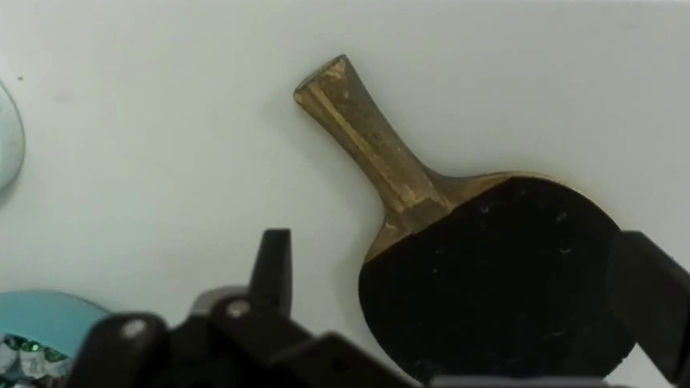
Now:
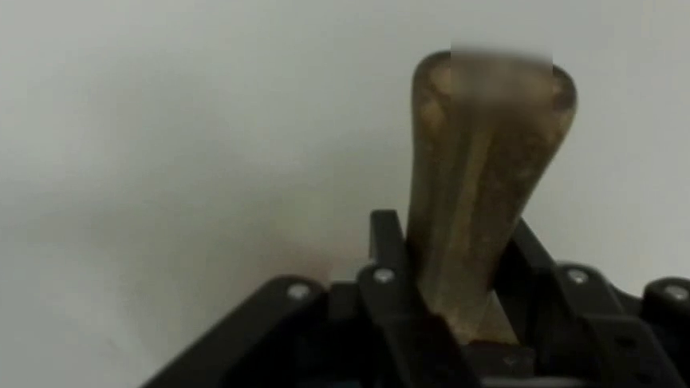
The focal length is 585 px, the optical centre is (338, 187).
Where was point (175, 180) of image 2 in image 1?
[295, 226]
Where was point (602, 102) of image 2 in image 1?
[566, 94]
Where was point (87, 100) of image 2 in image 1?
[227, 188]
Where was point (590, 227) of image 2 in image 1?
[593, 181]
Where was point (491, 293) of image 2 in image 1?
moved
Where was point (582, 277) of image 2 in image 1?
on the gripper
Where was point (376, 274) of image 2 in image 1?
on the gripper
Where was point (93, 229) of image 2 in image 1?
[248, 274]
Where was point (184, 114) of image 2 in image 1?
[290, 180]
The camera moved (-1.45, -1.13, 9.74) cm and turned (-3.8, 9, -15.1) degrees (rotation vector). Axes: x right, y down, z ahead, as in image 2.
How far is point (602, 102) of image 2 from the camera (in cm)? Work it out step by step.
In image 1: (566, 94)
Lens distortion: small
Without the rotation = (566, 94) rotated by (3.8, -9, 15.1) degrees = (488, 108)
Disparity in x = 488 - 602 = -114 px
Pixels from centre = 488 - 338 = 150 px
Depth = (focal length * move right - pixels from centre * move ahead) / disparity = (585 * (-1.45) - 150 * 9.74) / (-114) = (-848.25 - 1461) / (-114) = -2309.25 / (-114) = 20.3 cm
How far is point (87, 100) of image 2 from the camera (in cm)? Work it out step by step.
In image 1: (227, 188)
Lens distortion: small
Without the rotation = (227, 188) rotated by (3.8, -9, 15.1) degrees = (138, 106)
Disparity in x = 138 - 87 = 51 px
Pixels from centre = 138 - 338 = -200 px
Depth = (focal length * move right - pixels from centre * move ahead) / disparity = (585 * (-1.45) - (-200) * 9.74) / 51 = (-848.25 - (-1948)) / 51 = 1099.75 / 51 = 21.6 cm
